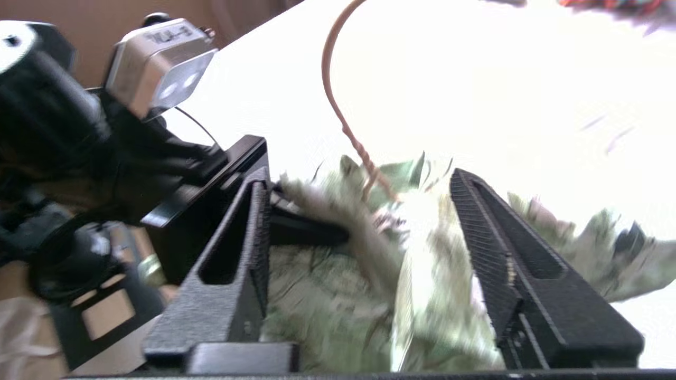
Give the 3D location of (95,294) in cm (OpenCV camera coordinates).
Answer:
(-40.4, 17.1, 55.9)

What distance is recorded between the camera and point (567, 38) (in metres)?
0.67

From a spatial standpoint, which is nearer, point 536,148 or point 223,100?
point 536,148

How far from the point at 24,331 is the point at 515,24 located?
168.1 centimetres

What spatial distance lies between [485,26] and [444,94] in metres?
0.20

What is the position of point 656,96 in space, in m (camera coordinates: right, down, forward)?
(0.558, -0.166, 0.590)

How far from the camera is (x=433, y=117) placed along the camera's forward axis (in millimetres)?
631

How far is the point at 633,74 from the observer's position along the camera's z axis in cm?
61.4

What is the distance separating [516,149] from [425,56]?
264mm

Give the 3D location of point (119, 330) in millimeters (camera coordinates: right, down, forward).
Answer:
(-341, 216, 524)

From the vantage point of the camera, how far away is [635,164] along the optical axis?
0.55 meters

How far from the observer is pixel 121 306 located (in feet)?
1.78

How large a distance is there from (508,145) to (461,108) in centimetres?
10.8

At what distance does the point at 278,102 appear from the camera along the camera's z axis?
2.240 feet

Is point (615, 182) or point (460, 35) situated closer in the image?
point (615, 182)

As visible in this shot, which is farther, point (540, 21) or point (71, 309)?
point (540, 21)

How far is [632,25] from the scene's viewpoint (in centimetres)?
66.0

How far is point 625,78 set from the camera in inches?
24.12

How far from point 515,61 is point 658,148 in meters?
0.28

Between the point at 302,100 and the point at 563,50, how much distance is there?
1.716ft

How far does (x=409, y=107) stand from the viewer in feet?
2.13
